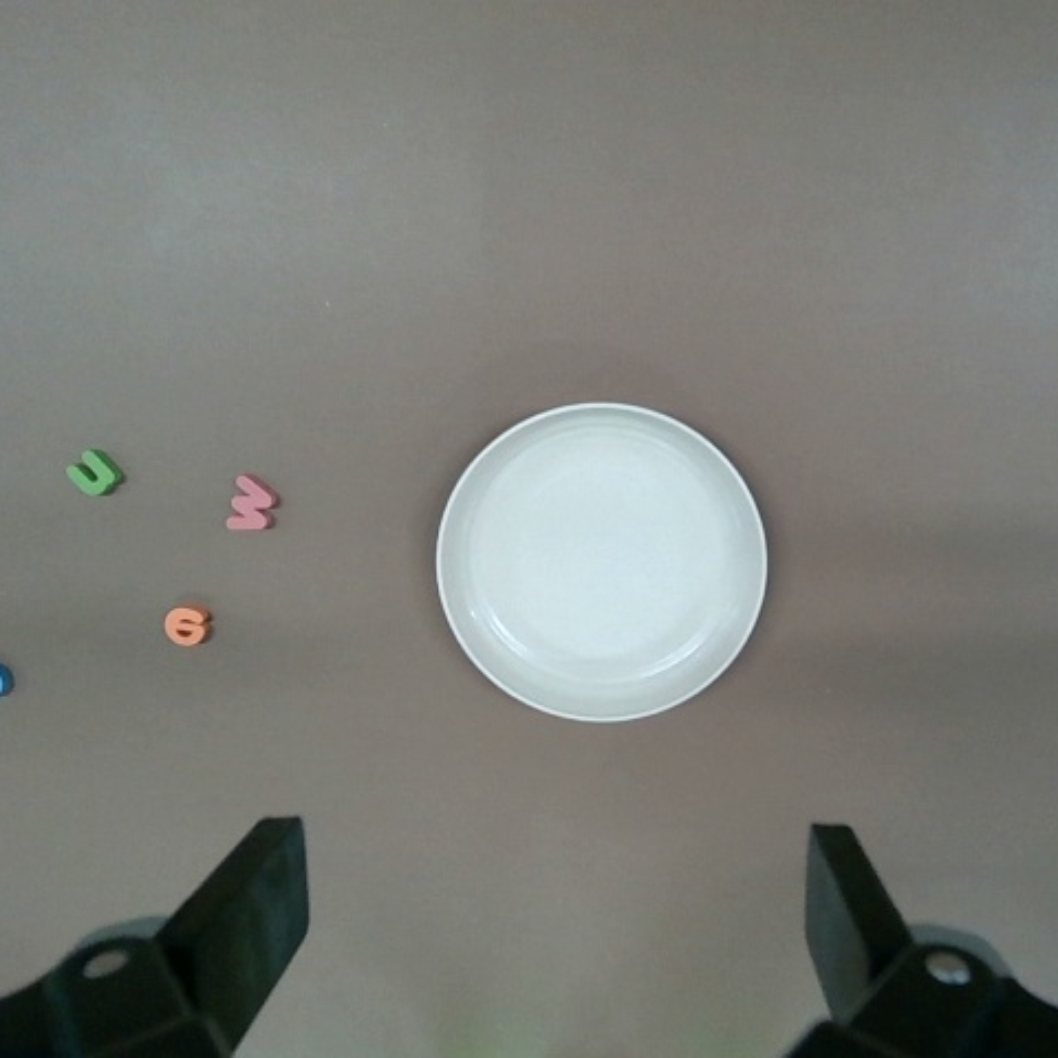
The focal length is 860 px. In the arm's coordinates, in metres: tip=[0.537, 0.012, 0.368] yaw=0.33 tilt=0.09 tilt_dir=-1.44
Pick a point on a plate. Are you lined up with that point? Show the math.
Plate: at (602, 541)
Where the gripper would land: (607, 506)
Error right in the picture ≈ -0.003 m
Error up in the picture ≈ -0.022 m
Picture right, in the arm's axes = (cos(yaw), sin(yaw)) = (cos(0.33), sin(0.33)) = (0.946, 0.324)
Picture up, in the arm's axes = (-sin(yaw), cos(yaw)) = (-0.324, 0.946)
Move = error right × picture right + error up × picture up = -0.003 × (0.946, 0.324) + (-0.022) × (-0.324, 0.946) = (0.004, -0.022) m
Goal = tip + move = (0.537, 0.012) + (0.004, -0.022) = (0.541, -0.010) m
Distance to move = √(0.004² + (-0.022)²) = 0.022 m
Lined up (within 0.02 m)? 0.022 ≥ 0.02, so no
